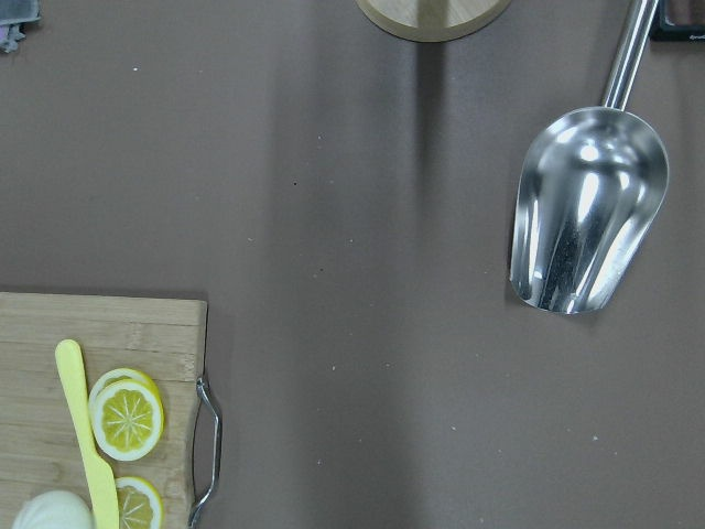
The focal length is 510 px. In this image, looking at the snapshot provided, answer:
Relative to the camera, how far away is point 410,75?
0.420 metres

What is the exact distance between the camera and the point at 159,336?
1.341ft

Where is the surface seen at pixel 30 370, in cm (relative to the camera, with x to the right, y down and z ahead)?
(-26.9, 9.0, 42.2)

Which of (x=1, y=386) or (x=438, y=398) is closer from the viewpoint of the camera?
(x=438, y=398)

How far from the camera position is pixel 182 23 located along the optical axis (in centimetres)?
45.1

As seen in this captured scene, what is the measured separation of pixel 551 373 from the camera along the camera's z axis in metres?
0.384

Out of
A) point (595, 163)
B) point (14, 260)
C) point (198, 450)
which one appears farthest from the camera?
point (14, 260)

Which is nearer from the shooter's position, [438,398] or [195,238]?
[438,398]

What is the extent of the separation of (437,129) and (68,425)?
1.258ft

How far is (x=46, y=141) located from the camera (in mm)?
458

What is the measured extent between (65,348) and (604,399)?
1.382 ft

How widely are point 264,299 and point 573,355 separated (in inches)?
9.60

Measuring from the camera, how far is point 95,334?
41.7cm

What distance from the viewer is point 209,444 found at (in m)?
0.411

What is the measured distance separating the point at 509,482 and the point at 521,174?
0.229 m

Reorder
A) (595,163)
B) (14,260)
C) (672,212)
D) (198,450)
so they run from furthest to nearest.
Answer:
1. (14,260)
2. (198,450)
3. (672,212)
4. (595,163)

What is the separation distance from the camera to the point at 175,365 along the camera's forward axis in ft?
1.326

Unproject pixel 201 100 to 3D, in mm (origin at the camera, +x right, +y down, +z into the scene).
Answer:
(-133, -141, 442)

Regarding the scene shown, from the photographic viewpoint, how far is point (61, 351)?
411 mm

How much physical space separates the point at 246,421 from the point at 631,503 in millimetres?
295

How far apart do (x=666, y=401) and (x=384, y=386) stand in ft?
0.678

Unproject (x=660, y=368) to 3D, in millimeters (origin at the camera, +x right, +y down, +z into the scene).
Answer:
(226, 78, 375)
